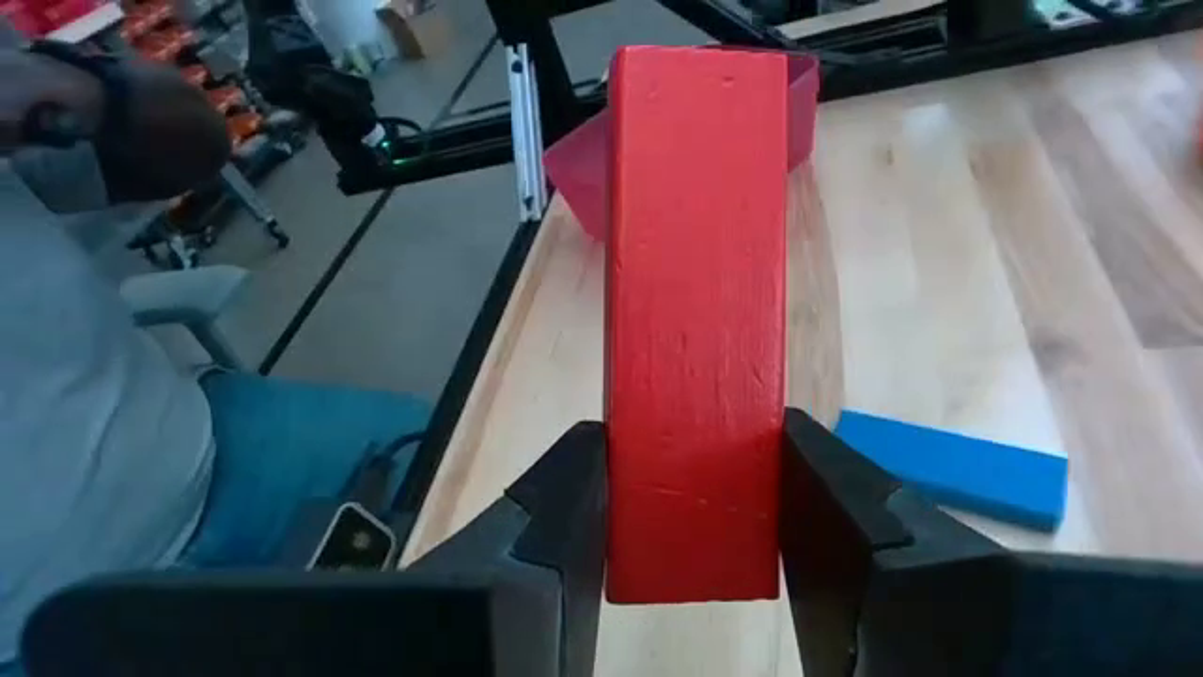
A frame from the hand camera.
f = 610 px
the red block at (694, 283) span across (centimetres)	3
longest extent of the red block at (694, 283) (centimetres)	9
